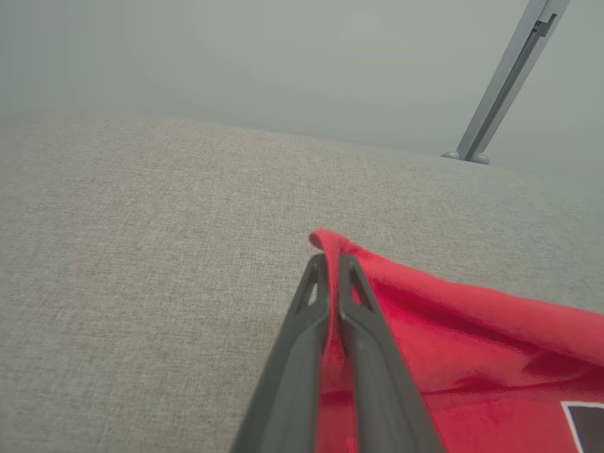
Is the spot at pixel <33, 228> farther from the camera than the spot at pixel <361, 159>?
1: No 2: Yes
1
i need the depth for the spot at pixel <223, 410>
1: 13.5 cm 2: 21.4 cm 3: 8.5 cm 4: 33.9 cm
1
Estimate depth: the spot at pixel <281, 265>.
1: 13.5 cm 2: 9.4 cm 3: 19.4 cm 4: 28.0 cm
3
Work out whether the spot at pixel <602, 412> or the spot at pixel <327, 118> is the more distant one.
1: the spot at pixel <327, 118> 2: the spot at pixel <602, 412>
1
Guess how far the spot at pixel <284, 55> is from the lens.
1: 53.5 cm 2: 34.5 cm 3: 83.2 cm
1
